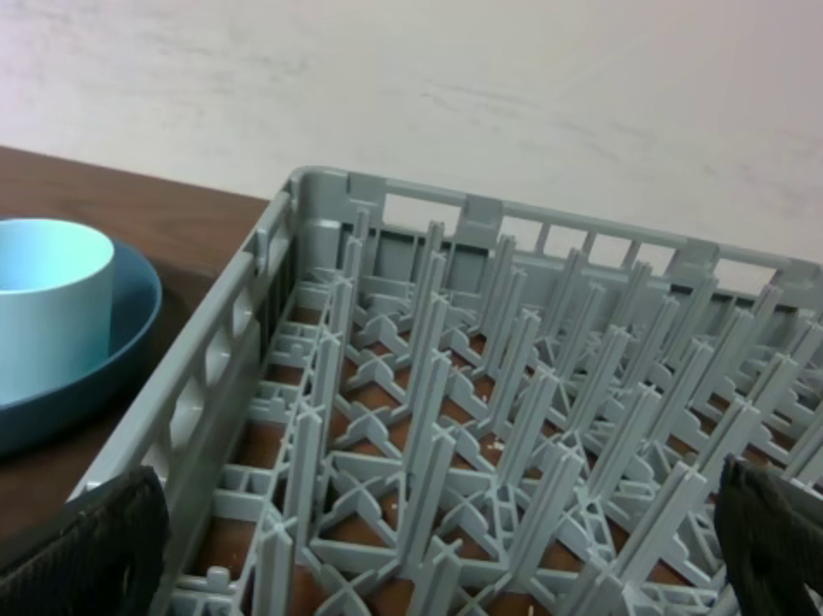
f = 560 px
Operator: How far should I advance the hand so its fingertips are level with the light blue cup at 23,302, in inches? Answer in a sentence.
Robot: The gripper's remaining advance to be level with the light blue cup at 23,302 is 6.0 inches.
Operator: teleop check: sideways distance from claw to the light blue cup at 23,302, in inches? Answer in a sentence.
Robot: Measured left/right from the fingertips, the light blue cup at 23,302 sits 7.1 inches to the left.
